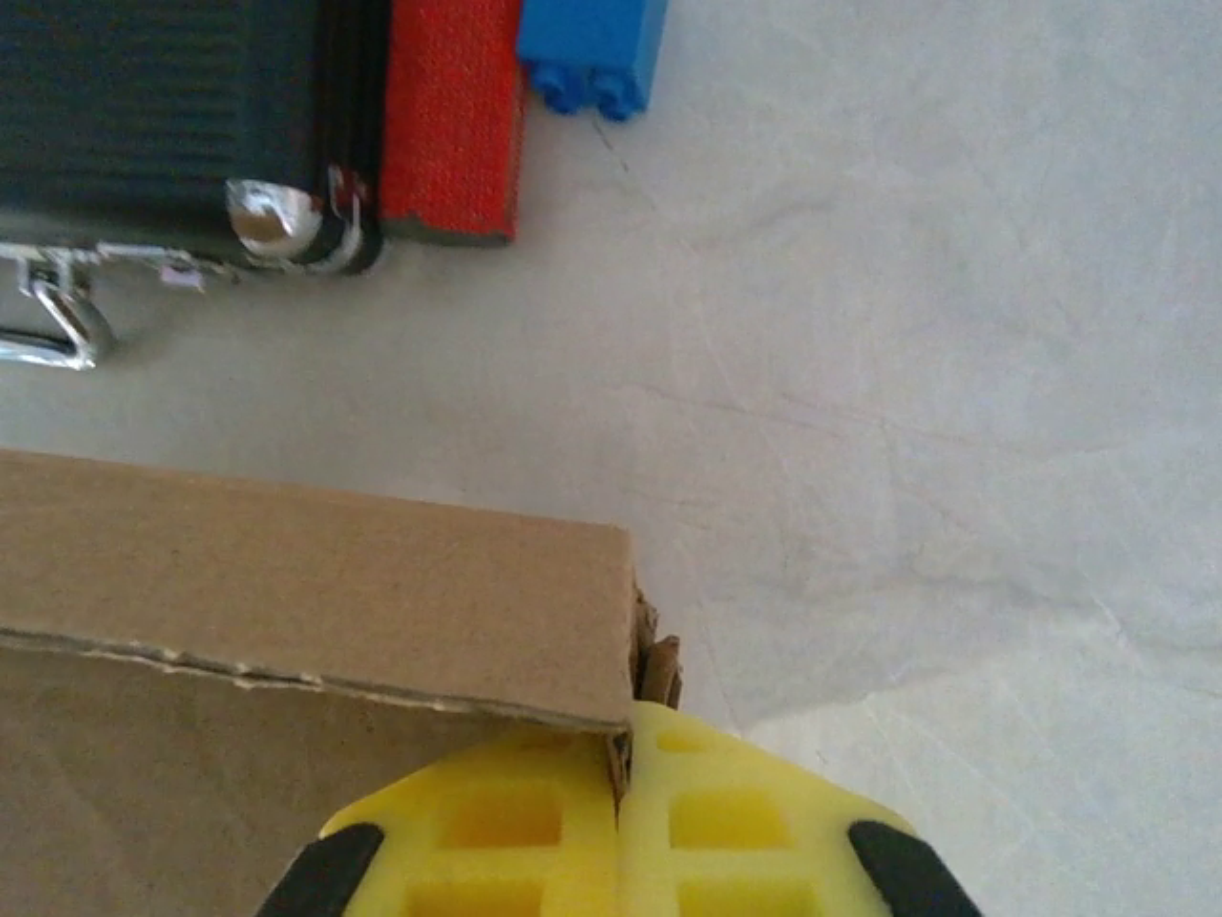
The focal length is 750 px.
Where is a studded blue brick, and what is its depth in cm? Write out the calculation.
Position in the image: (592, 48)
Endpoints: (522, 61), (655, 61)
Size in pixels = 655 - 522 = 133 px
True size ≈ 3.7 cm
Depth = focal length · true size / size in pixels = 750 · 3.7 / 133 = 20.9 cm
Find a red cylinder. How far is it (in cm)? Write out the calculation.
Position in the image: (453, 115)
Endpoints: (385, 115), (524, 124)
Size in pixels = √((524 - 385)² + (124 - 115)²) = 139 px
True size ≈ 3.7 cm
Depth = focal length · true size / size in pixels = 750 · 3.7 / 139 = 20.0 cm
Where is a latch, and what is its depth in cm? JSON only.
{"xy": [79, 321], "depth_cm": 23.7}
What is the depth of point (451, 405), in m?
0.24
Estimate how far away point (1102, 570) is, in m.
0.21
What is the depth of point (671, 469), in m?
0.23
